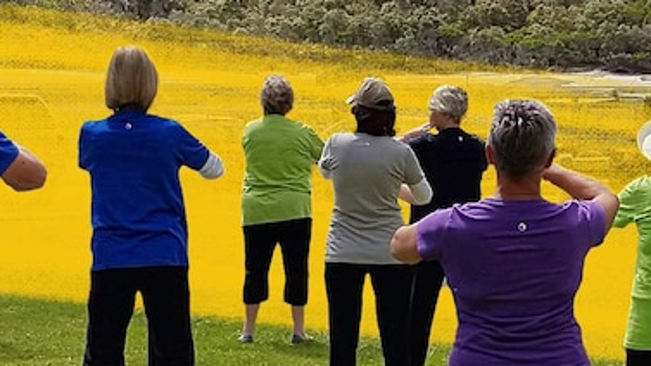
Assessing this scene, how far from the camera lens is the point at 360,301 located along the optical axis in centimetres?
750

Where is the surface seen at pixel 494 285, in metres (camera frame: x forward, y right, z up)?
(4.18, 0.50, -0.30)

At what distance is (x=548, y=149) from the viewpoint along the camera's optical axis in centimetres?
424

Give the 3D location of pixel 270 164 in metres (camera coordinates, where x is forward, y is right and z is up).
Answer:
(9.85, -0.37, 0.12)

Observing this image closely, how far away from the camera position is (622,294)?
10.8 meters

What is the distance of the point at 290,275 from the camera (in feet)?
33.5

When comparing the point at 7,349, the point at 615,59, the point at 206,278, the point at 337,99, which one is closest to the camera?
the point at 7,349

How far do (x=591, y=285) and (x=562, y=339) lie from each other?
695 cm

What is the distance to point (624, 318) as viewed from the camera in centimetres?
1041

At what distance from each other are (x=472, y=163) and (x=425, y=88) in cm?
653

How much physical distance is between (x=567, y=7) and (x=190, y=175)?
25938 mm

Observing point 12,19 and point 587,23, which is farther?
point 587,23

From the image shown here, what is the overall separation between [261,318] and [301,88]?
13.5ft

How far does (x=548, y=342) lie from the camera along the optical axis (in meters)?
4.19

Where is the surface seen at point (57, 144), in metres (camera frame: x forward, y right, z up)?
(13.62, -2.48, 0.36)

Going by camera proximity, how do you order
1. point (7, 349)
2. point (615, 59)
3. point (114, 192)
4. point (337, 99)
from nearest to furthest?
point (114, 192)
point (7, 349)
point (337, 99)
point (615, 59)

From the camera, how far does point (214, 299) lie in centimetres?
1177

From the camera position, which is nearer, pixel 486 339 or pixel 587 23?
pixel 486 339

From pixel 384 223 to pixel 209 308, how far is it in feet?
14.7

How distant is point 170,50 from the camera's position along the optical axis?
1601cm

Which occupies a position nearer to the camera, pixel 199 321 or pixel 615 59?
pixel 199 321

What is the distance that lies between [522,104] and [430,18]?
29363mm

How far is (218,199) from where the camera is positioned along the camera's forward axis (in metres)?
13.2
